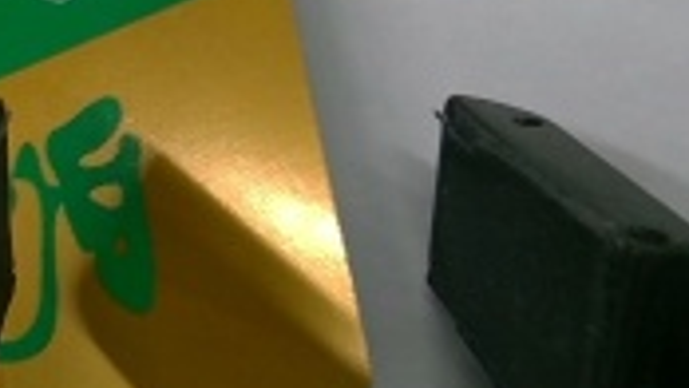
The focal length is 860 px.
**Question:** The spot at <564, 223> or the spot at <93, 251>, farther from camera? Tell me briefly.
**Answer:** I think the spot at <93, 251>.

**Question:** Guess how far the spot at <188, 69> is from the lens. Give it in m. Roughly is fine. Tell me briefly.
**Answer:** That's 0.11 meters.

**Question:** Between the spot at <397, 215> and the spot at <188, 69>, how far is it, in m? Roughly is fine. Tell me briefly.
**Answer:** About 0.03 meters apart.

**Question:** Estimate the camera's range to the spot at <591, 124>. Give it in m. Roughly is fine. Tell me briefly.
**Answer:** Around 0.12 meters.

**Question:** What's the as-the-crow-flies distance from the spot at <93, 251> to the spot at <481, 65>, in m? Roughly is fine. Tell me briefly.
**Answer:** 0.06 meters

